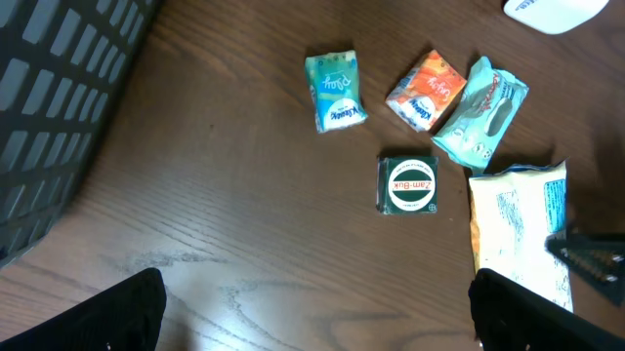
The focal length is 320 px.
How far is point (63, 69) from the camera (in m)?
0.19
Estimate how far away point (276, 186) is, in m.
0.34
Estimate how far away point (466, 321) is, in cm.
39.5
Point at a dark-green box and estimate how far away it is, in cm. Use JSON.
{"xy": [406, 174], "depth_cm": 34.0}
